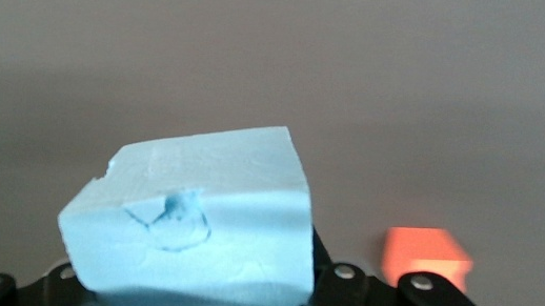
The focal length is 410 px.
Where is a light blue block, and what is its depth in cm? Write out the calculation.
Location: (188, 240)
Edges: (68, 252), (311, 231)
Apparent span = sqrt((311 - 68)**2 + (252 - 231)**2) = 244 px
True span ~ 6.1 cm
Depth = focal length * true span / apparent span = 410 * 6.1 / 244 = 10.2 cm
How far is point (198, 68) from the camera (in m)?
0.444
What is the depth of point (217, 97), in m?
0.453
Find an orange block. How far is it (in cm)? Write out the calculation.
Location: (414, 249)
Edges: (384, 254), (471, 262)
Apparent span = sqrt((471 - 384)**2 + (262 - 254)**2) = 87 px
True span ~ 9.7 cm
Depth = focal length * true span / apparent span = 410 * 9.7 / 87 = 45.7 cm
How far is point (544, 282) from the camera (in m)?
0.530
